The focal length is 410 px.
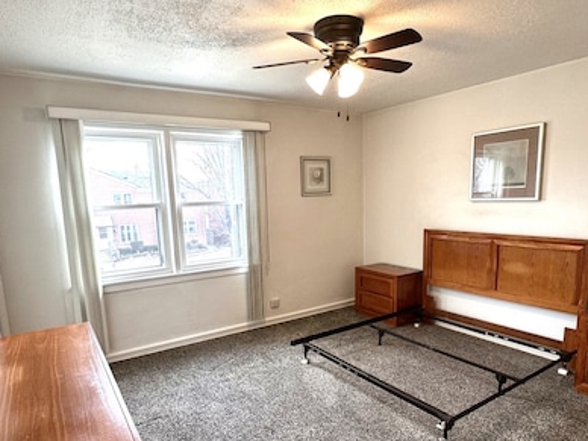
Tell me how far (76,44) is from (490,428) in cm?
342

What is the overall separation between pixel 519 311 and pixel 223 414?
270 centimetres

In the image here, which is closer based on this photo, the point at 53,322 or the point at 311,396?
the point at 311,396

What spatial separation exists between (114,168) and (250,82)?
53.9 inches

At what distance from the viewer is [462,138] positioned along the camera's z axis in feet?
12.9

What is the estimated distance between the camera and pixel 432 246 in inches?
162

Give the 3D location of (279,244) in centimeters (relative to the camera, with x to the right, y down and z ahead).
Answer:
(-15, 29, 437)

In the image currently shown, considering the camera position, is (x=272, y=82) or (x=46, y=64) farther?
(x=272, y=82)

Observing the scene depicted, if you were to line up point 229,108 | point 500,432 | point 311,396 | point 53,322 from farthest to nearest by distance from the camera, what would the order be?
point 229,108
point 53,322
point 311,396
point 500,432

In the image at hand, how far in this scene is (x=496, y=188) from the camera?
365cm

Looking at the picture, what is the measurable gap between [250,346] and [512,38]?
311 cm

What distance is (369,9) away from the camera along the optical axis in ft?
7.32

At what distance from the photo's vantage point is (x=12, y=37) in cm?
247

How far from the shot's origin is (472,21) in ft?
7.99

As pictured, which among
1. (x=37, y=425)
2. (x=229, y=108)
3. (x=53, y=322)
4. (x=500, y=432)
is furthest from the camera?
(x=229, y=108)

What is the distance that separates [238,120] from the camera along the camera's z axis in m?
4.01

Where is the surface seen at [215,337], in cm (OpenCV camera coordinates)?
(-78, 119, 397)

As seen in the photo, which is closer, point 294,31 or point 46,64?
point 294,31

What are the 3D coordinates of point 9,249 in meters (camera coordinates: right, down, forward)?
(-2.14, 0.23, 3.06)

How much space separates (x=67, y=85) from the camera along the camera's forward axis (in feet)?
10.8

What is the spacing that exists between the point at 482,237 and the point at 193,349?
2.86 m

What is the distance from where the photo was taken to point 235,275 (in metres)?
4.10

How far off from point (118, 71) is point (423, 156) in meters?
2.92
